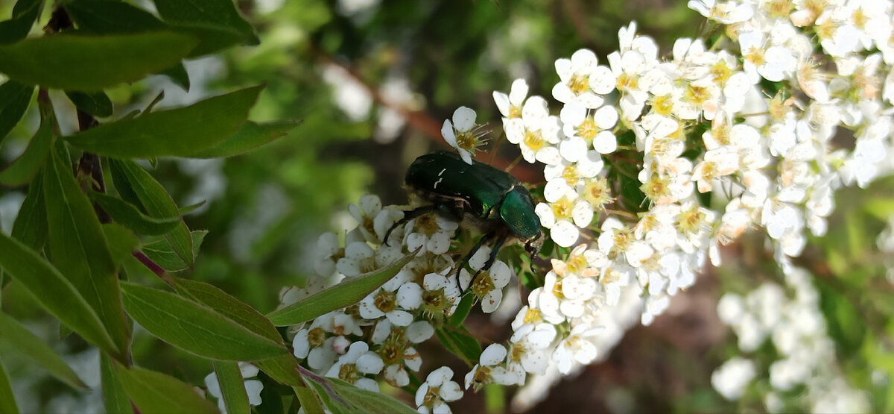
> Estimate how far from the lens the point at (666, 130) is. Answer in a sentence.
In camera coordinates, the point at (666, 130) has a depth of 10.3 cm.
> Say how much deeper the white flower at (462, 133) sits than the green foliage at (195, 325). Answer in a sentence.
How much farther the white flower at (462, 133) is than the green foliage at (195, 325) from the camera: 2.9 cm.
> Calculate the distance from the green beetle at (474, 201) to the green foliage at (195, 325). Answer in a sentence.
The distance of the green beetle at (474, 201) from the green foliage at (195, 325) is about 4.0 cm.
